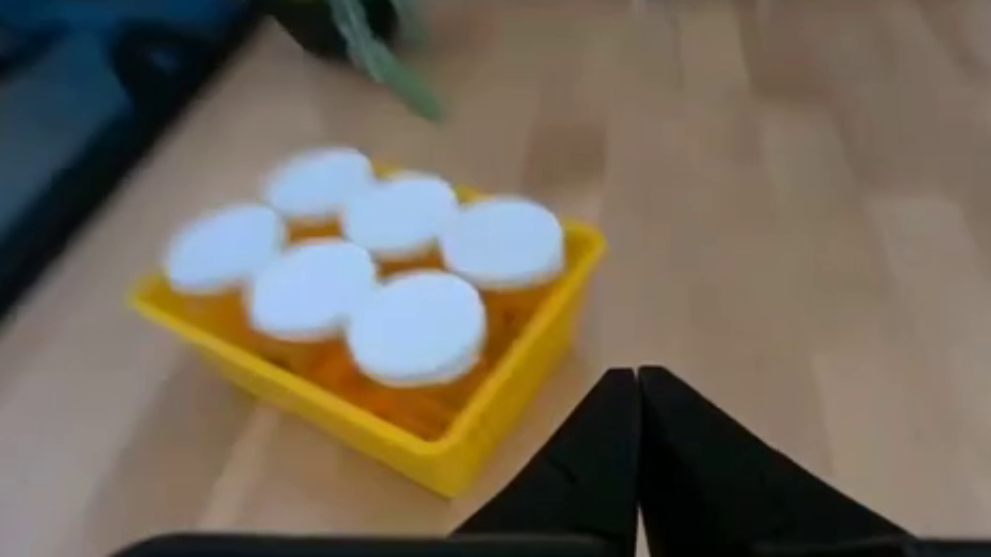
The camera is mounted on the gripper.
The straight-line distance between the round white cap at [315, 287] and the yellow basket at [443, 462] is 7.7 cm.
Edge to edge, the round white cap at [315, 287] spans 4.4 cm.
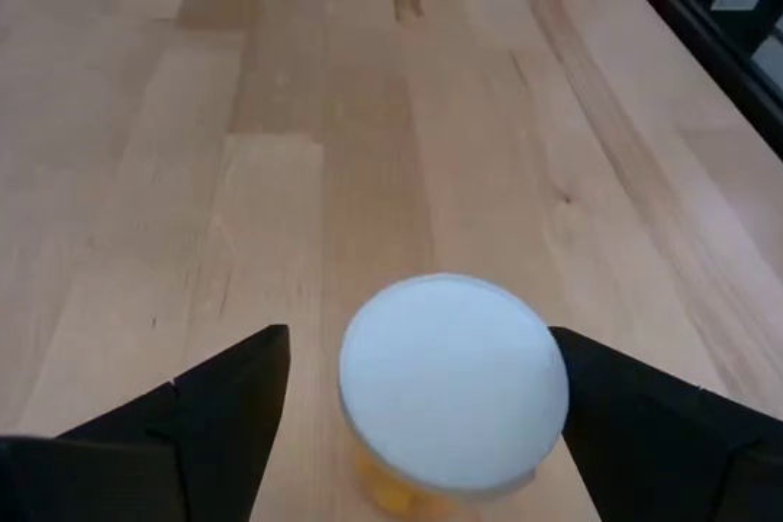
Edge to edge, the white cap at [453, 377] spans 4.4 cm.
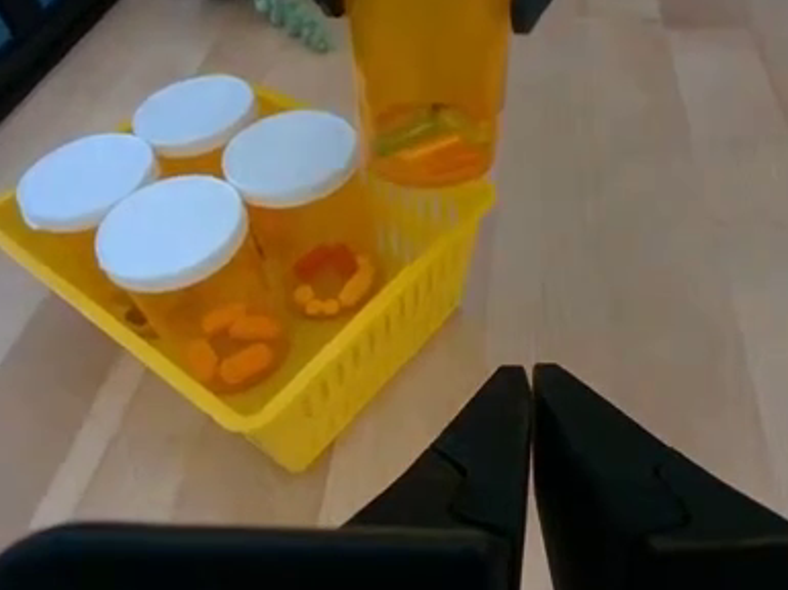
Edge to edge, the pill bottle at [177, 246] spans 3.9 cm.
